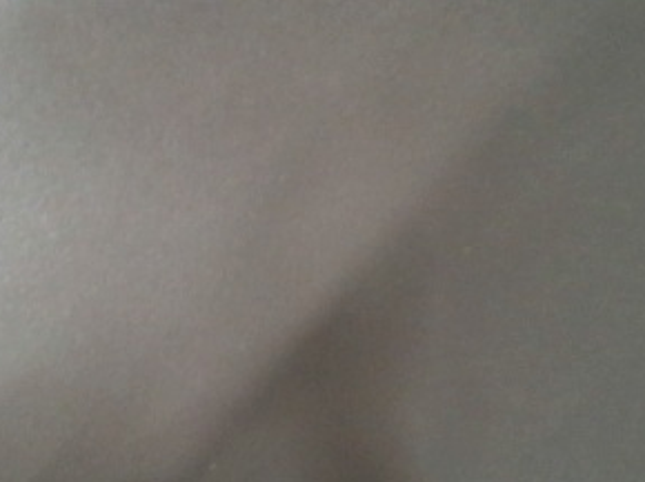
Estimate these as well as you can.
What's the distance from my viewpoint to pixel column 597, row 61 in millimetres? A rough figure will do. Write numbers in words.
One hundred thirty-seven millimetres.
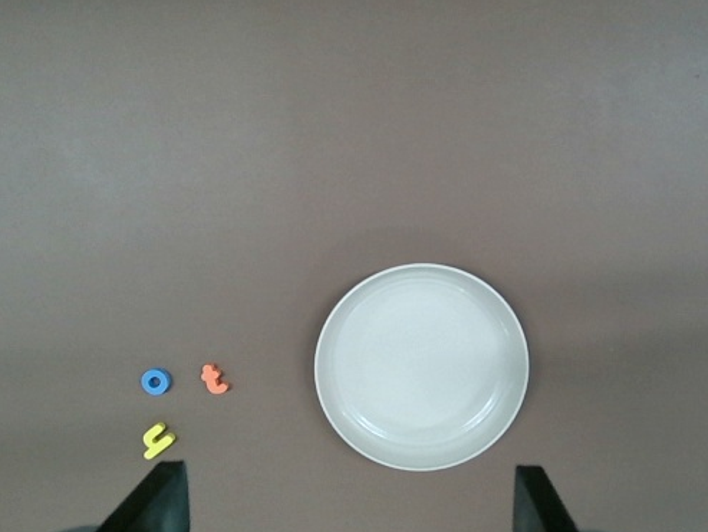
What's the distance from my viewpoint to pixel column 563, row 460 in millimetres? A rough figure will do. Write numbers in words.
Five hundred thirty-three millimetres.
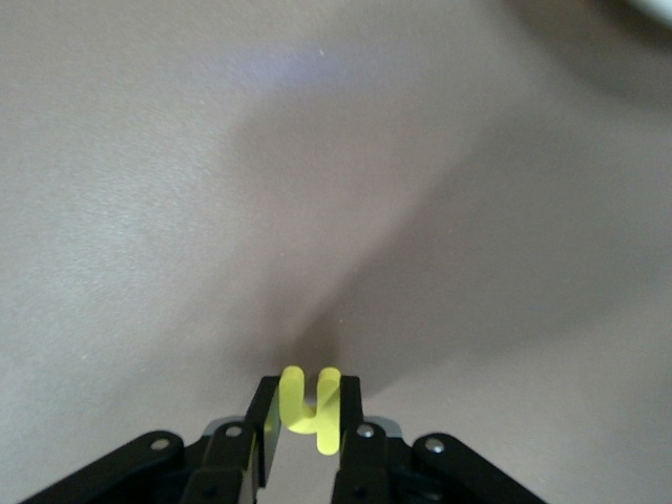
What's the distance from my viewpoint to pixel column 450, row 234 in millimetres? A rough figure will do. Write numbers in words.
One hundred fifty-six millimetres.
